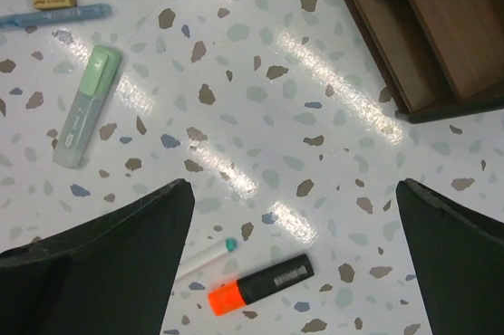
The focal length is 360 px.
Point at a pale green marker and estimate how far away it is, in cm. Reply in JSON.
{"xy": [100, 71], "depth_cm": 31.9}
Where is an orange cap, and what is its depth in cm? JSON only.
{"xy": [227, 300], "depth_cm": 34.6}
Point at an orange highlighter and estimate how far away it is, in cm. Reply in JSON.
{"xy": [270, 280], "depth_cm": 34.5}
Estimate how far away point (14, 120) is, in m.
0.34
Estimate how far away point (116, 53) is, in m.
0.33
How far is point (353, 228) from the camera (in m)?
0.35
